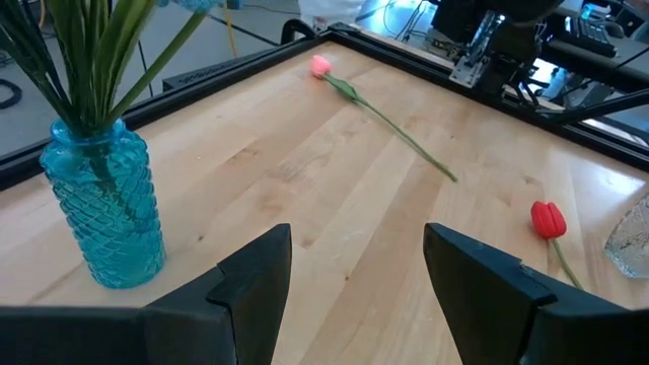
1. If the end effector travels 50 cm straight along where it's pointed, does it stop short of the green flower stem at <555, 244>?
no
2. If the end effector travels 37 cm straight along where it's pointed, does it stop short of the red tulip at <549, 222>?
no
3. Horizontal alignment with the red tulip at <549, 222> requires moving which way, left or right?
right
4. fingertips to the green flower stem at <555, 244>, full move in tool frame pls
right: 26.7 cm, down: 14.8 cm, forward: 25.4 cm
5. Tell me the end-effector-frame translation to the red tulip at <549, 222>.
right: 25.6 cm, down: 12.0 cm, forward: 25.8 cm
